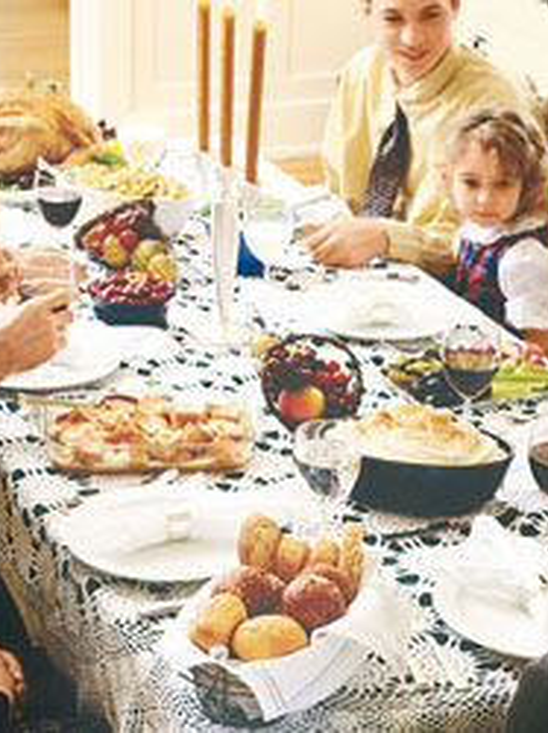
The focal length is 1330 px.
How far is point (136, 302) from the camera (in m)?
2.193
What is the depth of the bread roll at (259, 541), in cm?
142.8
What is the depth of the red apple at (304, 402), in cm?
183.6
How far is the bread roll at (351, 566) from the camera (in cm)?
143.8
